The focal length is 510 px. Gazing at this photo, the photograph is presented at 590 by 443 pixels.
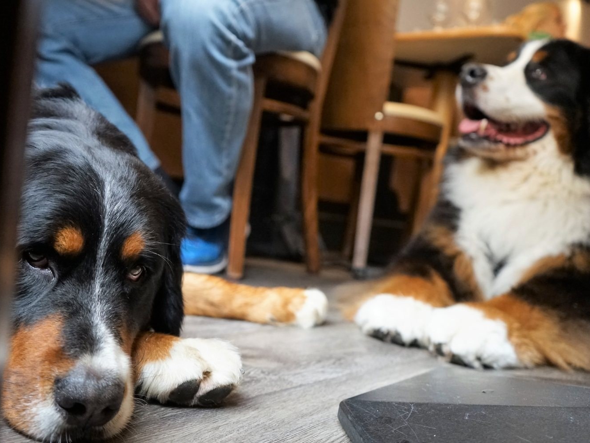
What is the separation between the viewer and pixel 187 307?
169 centimetres

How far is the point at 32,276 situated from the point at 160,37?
180 cm

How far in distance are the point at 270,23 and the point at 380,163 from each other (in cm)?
319

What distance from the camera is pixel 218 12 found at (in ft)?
6.69

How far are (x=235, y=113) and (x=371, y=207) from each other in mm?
1500

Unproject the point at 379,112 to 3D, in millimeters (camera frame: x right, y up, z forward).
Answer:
(541, 692, 3253)

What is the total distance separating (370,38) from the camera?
3088mm

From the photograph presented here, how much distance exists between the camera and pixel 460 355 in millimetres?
1453

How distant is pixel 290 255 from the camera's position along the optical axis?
4.02 metres

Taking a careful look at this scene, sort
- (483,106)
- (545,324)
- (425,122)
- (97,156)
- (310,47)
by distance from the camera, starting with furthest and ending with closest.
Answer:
(425,122) > (310,47) > (483,106) > (545,324) > (97,156)

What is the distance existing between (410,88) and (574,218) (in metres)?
3.56

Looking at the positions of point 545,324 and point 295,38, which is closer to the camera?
point 545,324

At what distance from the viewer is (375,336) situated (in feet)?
5.67

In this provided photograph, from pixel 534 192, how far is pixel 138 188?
1564mm

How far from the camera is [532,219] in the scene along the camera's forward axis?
195 centimetres

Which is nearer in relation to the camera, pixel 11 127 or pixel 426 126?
pixel 11 127

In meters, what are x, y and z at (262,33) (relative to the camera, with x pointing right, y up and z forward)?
(-0.14, 0.81, 2.20)

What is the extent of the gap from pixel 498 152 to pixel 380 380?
1211 mm

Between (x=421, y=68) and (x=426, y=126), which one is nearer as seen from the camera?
(x=426, y=126)

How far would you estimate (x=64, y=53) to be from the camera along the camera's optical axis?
2.26 meters

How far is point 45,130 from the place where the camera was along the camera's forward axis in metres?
1.08

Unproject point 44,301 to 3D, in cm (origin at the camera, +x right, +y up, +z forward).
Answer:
(-41, -13, 84)

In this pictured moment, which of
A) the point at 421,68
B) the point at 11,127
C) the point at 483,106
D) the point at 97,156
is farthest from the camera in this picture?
the point at 421,68
